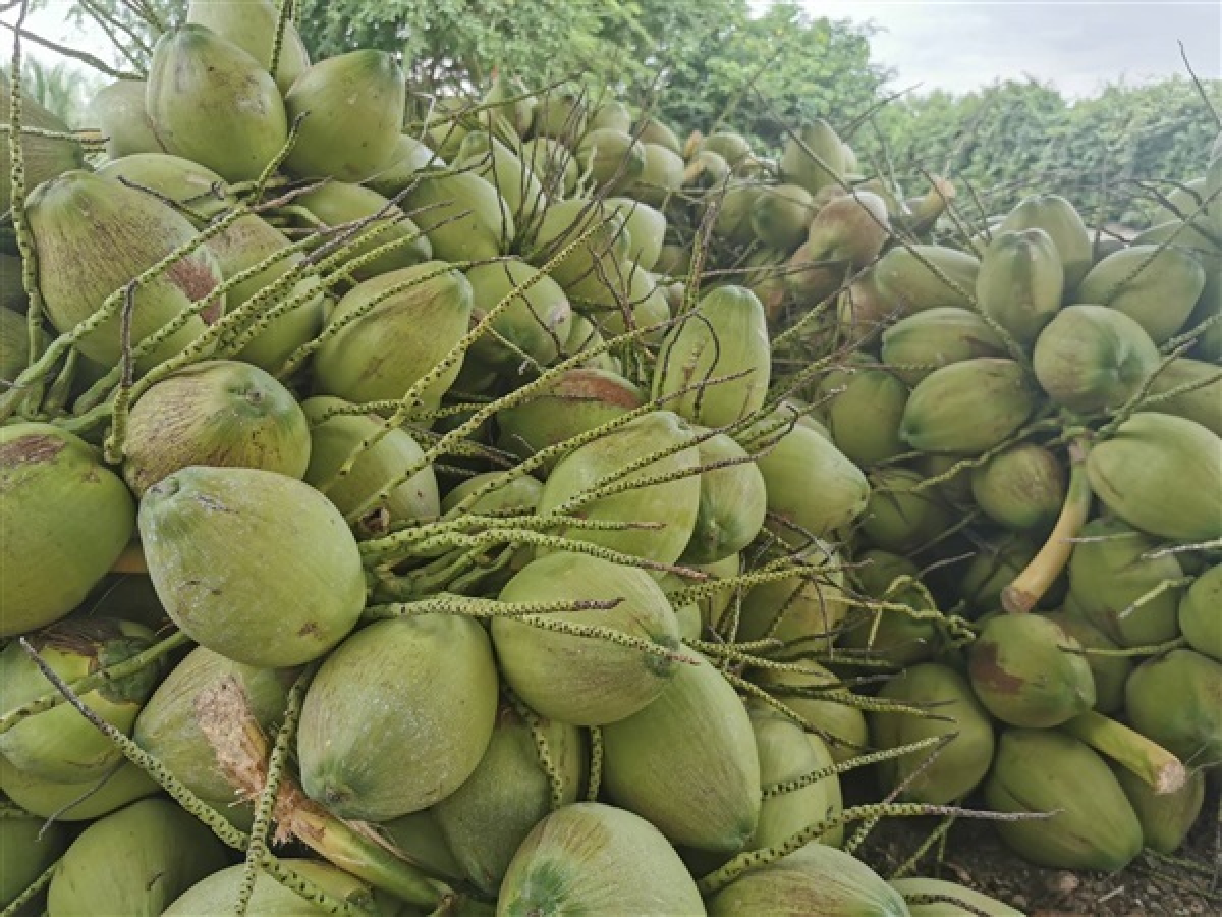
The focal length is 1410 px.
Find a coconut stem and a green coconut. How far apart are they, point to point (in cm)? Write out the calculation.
Coconut stem: pixel (840, 820), depth ≈ 134.0 cm
Green coconut: pixel (241, 569), depth ≈ 124.9 cm
Offset in the image plane ≈ 59.8 cm
Depth offset = 134.0 - 124.9 = 9.1 cm
Distance = sqrt(offset in the image plane^2 + depth offset^2) = sqrt(59.8^2 + 9.1^2) = 60.5 cm
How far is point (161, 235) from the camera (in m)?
1.464
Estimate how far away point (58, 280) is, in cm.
143.2
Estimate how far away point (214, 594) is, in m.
1.247
